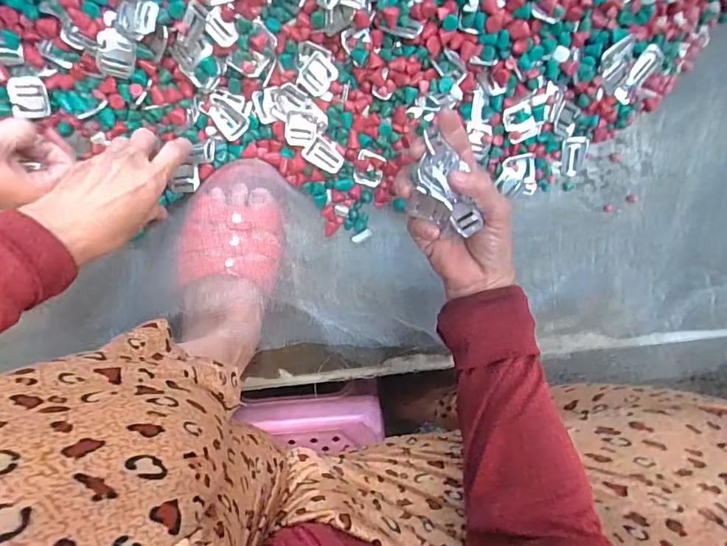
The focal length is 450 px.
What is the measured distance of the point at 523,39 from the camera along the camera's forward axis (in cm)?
41.3

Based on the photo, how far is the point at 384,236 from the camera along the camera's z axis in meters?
0.487

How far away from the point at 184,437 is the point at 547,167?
0.453 m

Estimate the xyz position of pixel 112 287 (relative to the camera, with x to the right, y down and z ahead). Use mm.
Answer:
(-257, 15, 463)

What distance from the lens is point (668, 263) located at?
0.528 metres

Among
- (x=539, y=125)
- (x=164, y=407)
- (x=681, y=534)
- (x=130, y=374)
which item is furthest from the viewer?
(x=539, y=125)

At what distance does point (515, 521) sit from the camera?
0.321 m

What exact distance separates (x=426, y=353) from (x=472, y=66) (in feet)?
1.005

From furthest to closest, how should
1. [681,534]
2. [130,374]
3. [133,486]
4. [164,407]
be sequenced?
1. [681,534]
2. [130,374]
3. [164,407]
4. [133,486]

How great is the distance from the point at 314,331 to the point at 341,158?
179 millimetres

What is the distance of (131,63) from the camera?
16.32 inches

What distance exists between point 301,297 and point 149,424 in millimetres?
275

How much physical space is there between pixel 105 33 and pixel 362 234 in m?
0.295

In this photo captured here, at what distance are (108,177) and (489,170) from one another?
1.187ft

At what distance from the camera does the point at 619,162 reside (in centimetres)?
50.4

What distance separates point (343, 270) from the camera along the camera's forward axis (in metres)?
0.485

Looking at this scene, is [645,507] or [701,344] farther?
[701,344]

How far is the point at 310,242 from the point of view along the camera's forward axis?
46.8 cm

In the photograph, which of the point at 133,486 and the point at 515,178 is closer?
the point at 133,486

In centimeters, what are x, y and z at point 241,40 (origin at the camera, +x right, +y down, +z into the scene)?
(-11.2, -21.3, 41.4)

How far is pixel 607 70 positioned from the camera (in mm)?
454

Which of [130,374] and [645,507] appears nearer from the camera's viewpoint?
[130,374]

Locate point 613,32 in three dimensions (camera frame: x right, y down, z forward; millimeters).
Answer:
(240, -230, 433)
